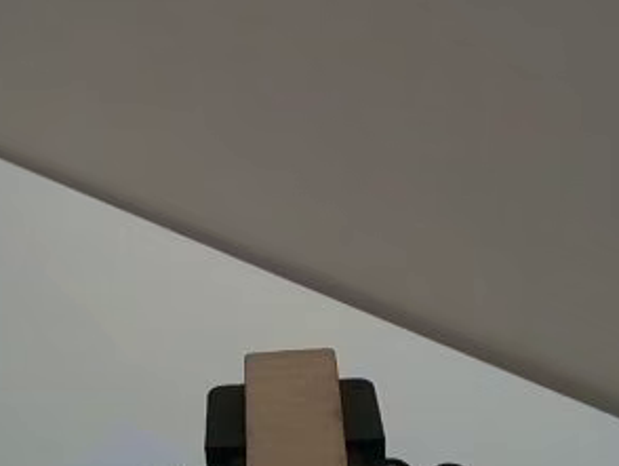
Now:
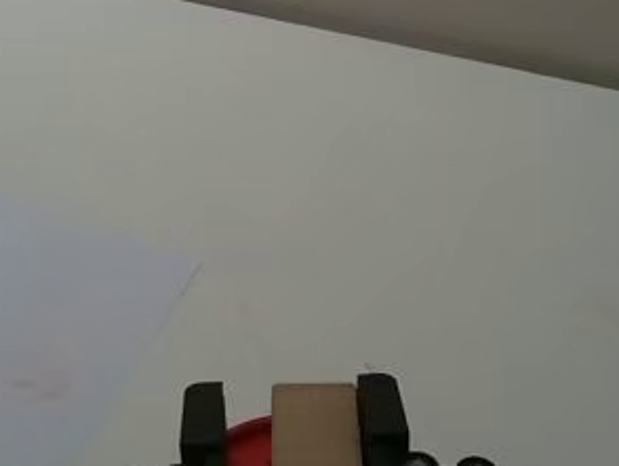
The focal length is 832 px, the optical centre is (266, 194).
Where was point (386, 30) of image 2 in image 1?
out of view
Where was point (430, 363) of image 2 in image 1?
out of view
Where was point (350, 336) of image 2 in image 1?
out of view
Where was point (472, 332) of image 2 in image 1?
out of view
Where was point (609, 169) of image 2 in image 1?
out of view
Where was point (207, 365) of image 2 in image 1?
out of view
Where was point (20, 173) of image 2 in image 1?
out of view
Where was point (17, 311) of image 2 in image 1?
out of view
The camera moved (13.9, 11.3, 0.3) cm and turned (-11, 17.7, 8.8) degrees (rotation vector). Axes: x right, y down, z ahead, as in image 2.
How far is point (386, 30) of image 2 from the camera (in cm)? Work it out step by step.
In image 1: out of view, so can't triangulate
Depth ≈ 34.8 cm
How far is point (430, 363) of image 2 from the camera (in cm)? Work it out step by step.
In image 1: out of view, so can't triangulate
Depth ≈ 23.4 cm
